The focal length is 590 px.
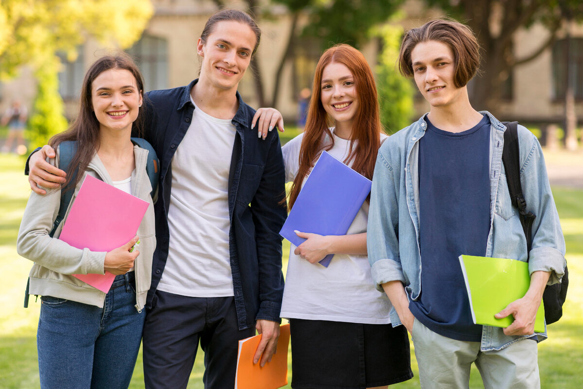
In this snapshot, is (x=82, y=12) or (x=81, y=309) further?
(x=82, y=12)

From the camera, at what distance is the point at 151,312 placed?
2.57m

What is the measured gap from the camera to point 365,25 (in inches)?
776

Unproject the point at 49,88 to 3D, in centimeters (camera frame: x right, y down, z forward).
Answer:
(-699, -305, 1709)

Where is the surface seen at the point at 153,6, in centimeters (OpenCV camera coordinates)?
(-705, -965, 3033)

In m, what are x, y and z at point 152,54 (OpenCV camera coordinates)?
(-7.25, -7.29, 30.86)

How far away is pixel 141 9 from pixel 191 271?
19.6 metres

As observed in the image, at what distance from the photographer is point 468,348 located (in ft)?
7.28

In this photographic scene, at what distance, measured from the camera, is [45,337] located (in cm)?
229

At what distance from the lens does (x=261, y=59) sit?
29.0m

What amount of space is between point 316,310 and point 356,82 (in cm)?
107

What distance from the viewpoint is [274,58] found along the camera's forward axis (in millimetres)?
29594

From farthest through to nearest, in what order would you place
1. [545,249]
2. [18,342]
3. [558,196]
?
[558,196]
[18,342]
[545,249]

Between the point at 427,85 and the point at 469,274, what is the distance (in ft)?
2.43

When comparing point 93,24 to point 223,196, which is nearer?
point 223,196

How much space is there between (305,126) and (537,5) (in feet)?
53.1

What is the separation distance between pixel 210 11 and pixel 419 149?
28.6m

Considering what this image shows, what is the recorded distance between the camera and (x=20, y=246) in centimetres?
223

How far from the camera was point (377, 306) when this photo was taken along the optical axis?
8.55ft

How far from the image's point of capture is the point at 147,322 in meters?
2.58

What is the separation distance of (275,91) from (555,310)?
20.7 metres

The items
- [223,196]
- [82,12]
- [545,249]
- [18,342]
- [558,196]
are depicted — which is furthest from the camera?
[82,12]

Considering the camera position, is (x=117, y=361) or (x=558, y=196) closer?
(x=117, y=361)
